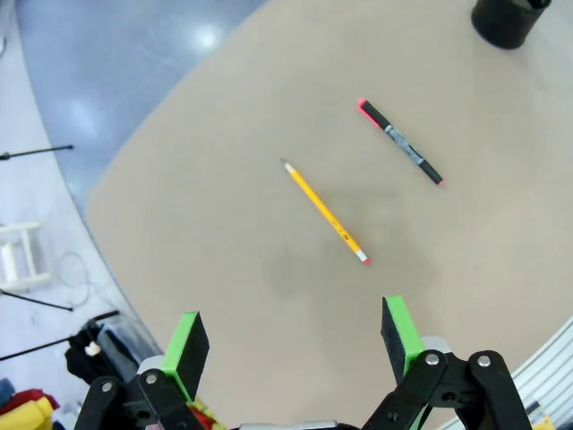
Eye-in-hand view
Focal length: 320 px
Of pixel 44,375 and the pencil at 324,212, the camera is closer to the pencil at 324,212.
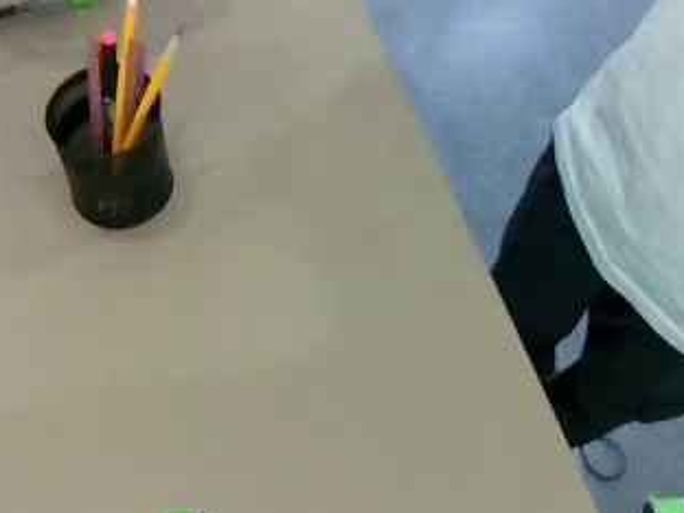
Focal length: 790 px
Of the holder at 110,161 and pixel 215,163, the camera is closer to the holder at 110,161.
